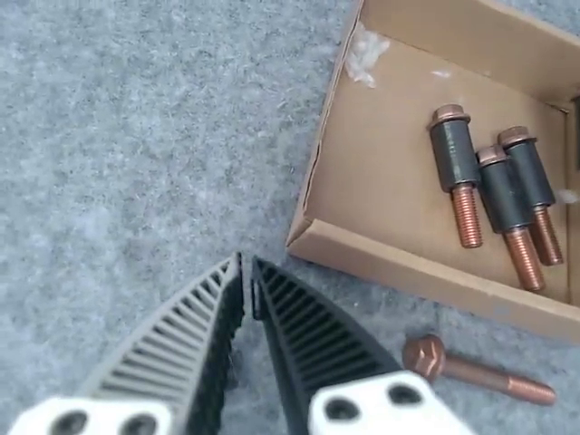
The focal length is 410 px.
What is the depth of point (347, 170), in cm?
22.9
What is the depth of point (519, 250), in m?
0.225
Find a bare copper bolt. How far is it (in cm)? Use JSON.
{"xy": [476, 370], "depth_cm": 19.6}
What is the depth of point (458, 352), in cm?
20.5
